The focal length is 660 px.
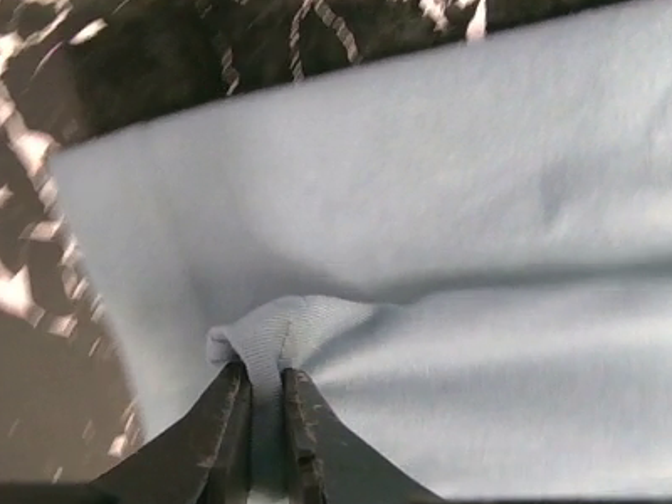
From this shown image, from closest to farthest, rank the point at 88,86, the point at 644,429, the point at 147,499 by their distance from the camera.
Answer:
the point at 147,499 < the point at 88,86 < the point at 644,429

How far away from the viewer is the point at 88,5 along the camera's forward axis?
0.476 feet

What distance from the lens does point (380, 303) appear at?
0.163 meters

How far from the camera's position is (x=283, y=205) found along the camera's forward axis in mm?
156

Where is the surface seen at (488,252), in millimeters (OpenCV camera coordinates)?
(36, 0, 161)

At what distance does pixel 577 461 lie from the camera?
6.75 inches

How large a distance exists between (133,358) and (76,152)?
0.056m

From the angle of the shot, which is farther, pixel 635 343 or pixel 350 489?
pixel 635 343

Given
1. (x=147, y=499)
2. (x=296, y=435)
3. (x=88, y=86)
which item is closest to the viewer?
(x=147, y=499)

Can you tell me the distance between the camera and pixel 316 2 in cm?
14.8

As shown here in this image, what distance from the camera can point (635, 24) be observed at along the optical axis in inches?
5.85

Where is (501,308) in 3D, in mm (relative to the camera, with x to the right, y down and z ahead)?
(40, 14, 162)

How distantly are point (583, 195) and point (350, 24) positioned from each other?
6.6 cm

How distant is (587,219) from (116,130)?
0.367 ft

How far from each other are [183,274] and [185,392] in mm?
34

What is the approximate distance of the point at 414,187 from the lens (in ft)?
0.511

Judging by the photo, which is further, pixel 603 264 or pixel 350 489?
pixel 603 264

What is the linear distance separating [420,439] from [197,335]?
2.49 inches

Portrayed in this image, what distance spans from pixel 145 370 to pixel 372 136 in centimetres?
8.5

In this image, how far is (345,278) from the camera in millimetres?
162

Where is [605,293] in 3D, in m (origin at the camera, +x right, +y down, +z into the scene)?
(0.064, 0.010, 0.162)

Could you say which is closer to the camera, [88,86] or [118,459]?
[88,86]

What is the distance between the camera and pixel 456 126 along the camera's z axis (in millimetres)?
153
